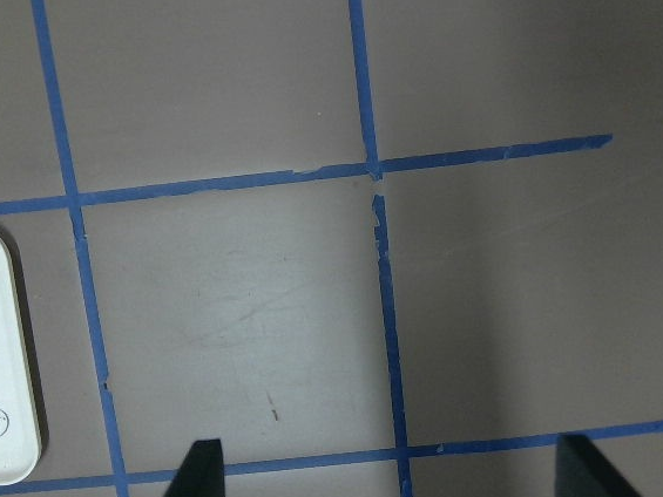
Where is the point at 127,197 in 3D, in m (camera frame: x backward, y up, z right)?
(-0.436, 0.040, -0.162)

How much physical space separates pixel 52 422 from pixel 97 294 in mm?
119

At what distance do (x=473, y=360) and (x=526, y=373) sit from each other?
0.147 feet

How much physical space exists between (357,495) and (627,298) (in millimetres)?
276

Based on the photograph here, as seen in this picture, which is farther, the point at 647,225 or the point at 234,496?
the point at 234,496

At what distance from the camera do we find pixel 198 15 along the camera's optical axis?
41.7 centimetres

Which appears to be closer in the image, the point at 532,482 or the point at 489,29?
the point at 489,29

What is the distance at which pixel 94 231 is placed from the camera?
0.440 metres

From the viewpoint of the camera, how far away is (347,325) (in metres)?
0.442

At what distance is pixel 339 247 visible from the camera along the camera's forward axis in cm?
43.5

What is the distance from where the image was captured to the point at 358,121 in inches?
16.60

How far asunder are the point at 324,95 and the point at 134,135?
0.152 m

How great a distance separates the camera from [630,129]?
414 mm

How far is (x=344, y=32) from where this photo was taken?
414 millimetres

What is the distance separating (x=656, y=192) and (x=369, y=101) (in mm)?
236

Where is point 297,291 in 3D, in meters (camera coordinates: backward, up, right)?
(-0.440, -0.035, -0.027)

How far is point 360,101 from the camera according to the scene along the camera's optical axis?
1.377 ft

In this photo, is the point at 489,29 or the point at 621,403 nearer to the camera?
the point at 489,29

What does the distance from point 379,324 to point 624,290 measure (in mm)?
198

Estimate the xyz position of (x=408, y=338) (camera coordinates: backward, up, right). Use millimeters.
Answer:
(-442, -73, 63)

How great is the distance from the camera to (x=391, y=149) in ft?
1.389
